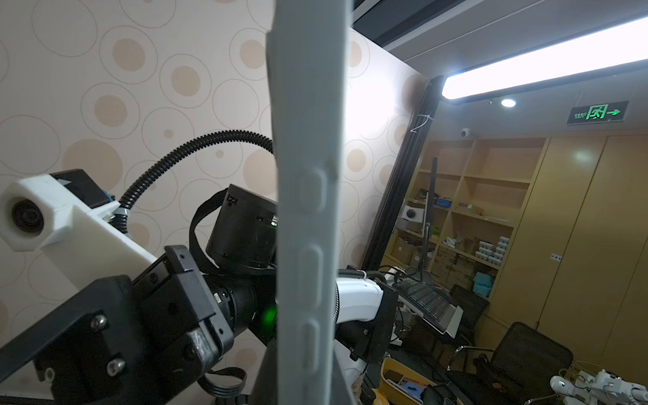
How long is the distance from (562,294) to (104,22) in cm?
361.0

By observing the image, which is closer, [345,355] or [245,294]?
[245,294]

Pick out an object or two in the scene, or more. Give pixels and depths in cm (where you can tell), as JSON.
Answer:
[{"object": "white rubbery case", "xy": [308, 118], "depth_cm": 4.5}, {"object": "office chair", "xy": [527, 368], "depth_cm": 231.1}, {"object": "lit exit sign", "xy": [597, 112]}]

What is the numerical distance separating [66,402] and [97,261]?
0.069m

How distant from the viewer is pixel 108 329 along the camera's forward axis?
0.404 ft

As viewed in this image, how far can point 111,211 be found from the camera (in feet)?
0.569

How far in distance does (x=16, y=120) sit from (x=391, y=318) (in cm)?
74.7

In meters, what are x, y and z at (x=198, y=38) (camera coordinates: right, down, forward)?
(-0.270, -0.329, 0.563)

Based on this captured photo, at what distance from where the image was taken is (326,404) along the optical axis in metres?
0.063

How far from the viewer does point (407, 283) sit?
2.711 ft

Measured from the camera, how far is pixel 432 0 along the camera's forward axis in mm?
2525

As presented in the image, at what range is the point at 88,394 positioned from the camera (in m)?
0.120

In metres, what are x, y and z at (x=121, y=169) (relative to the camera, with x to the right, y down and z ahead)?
(-0.426, -0.066, 0.545)

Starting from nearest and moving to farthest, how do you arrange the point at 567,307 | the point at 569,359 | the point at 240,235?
the point at 240,235 → the point at 569,359 → the point at 567,307

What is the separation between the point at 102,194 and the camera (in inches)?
6.73

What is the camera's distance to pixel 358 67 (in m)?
0.715

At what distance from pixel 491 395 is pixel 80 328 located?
278.0 cm

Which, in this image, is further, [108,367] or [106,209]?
[106,209]
